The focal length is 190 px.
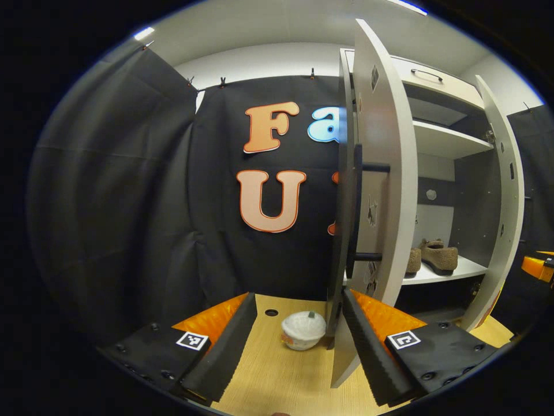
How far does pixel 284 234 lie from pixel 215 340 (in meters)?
0.737

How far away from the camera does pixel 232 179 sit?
2.811 ft

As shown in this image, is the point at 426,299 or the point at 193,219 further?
the point at 193,219

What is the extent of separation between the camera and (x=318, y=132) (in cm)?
75.6

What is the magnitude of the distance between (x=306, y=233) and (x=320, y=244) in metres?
0.084

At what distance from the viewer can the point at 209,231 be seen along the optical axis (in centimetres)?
87.8

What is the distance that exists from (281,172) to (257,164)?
125mm

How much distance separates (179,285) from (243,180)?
2.178 feet

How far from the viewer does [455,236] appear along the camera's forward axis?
47.6 cm

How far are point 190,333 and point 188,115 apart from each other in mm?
1122

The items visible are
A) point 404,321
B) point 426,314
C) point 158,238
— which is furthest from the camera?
point 158,238

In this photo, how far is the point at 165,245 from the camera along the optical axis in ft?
2.425

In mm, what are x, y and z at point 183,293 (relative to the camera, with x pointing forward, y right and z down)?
(755, -485, 477)

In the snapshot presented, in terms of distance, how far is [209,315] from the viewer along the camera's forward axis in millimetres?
100

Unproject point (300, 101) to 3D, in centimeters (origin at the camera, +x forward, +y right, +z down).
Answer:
(77.3, 9.8, -59.8)

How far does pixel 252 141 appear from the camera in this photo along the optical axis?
827mm

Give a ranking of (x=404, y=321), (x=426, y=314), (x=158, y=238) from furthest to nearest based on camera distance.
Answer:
1. (x=158, y=238)
2. (x=426, y=314)
3. (x=404, y=321)

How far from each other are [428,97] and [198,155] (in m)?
1.050

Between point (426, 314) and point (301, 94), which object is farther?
point (301, 94)

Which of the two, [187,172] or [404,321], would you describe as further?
[187,172]

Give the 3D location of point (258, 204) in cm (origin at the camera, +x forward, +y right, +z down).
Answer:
(82.4, -8.2, -1.9)

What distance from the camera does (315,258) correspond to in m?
0.781

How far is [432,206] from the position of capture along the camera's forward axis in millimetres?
540
